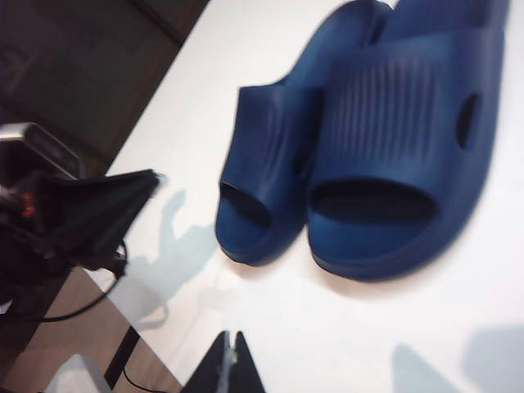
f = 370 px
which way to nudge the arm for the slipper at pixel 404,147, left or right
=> right
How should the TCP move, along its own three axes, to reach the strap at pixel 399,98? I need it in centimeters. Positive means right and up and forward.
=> (8.5, 1.4, 16.1)
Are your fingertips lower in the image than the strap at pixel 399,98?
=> yes
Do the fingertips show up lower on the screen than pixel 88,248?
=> yes
